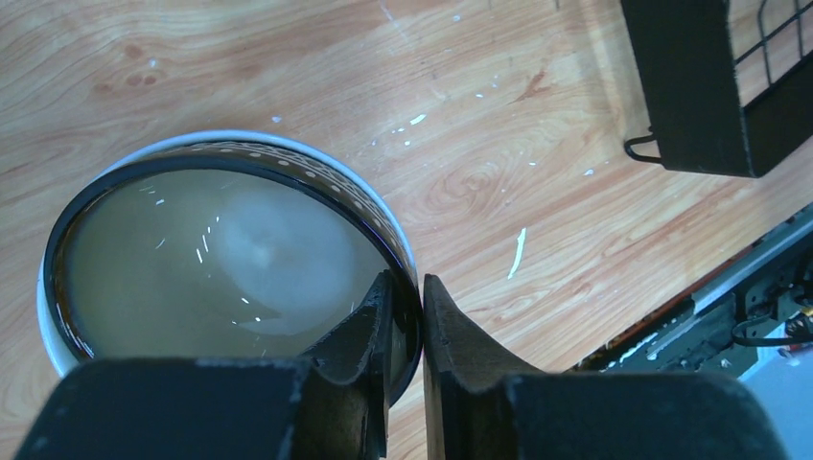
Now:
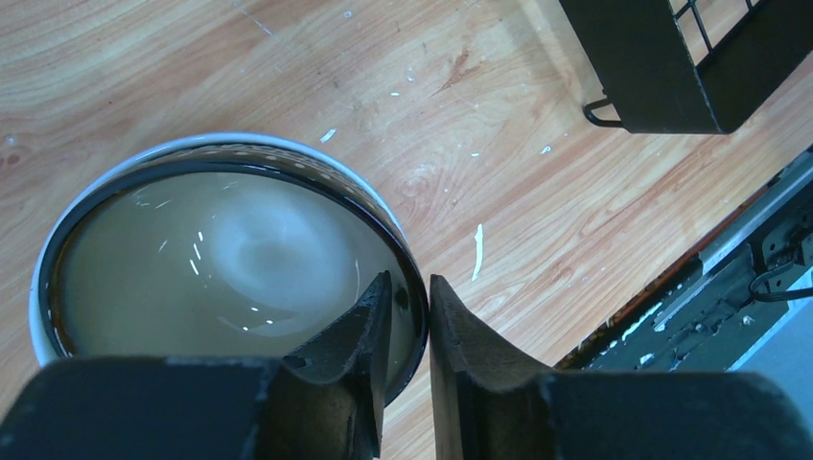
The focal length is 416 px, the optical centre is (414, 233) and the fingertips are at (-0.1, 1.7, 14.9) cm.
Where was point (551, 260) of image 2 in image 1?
[575, 273]
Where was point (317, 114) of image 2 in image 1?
[414, 98]
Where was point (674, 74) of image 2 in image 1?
[722, 115]
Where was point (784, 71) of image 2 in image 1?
[804, 135]
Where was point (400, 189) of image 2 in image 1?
[466, 180]
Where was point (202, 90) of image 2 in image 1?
[324, 55]
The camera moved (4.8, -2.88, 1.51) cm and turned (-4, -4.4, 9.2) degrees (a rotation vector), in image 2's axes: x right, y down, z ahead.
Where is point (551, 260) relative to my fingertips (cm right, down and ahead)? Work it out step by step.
Match in image 1: (575, 273)
Lens distortion: small
With the camera's turn undone = (575, 273) rotated by (4, 4.4, -9.2) degrees = (615, 215)
Parallax in x = 615 - 551 = 64 px
Pixels from centre = 615 - 414 = 201 px
Depth = (focal length * move right - pixels from centre * move ahead) / parallax = (416 * 4.8 - 201 * 1.51) / 64 = (1996.8 - 303.51) / 64 = 1693.29 / 64 = 26.5 cm
Right of the camera = (x - centre x) * depth / focal length = (551 - 414) * 26.5 / 416 = 8.7 cm
Down from the camera = (y - centre y) * depth / focal length = (260 - 233) * 26.5 / 416 = 1.7 cm
Offset = (right, down, depth) - fingertips = (8.7, 1.7, 26.5) - (-0.1, 1.7, 14.9) = (8.8, 0.0, 11.6) cm
Between the fingers? no
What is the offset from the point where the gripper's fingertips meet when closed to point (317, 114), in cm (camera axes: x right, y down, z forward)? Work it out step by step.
Match in image 1: (414, 98)
Lens distortion: small
With the camera's turn undone = (414, 98) rotated by (4, 4.4, -9.2) degrees = (422, 64)
Parallax in x = 422 - 317 = 105 px
Pixels from centre = 422 - 414 = 8 px
Depth = (focal length * move right - pixels from centre * move ahead) / parallax = (416 * 4.8 - 8 * 1.51) / 105 = (1996.8 - 12.08) / 105 = 1984.72 / 105 = 18.9 cm
Right of the camera = (x - centre x) * depth / focal length = (317 - 414) * 18.9 / 416 = -4.4 cm
Down from the camera = (y - centre y) * depth / focal length = (114 - 233) * 18.9 / 416 = -5.4 cm
Offset = (right, down, depth) - fingertips = (-4.4, -5.4, 18.9) - (-0.1, 1.7, 14.9) = (-4.3, -7.1, 4.0) cm
Between the fingers? no
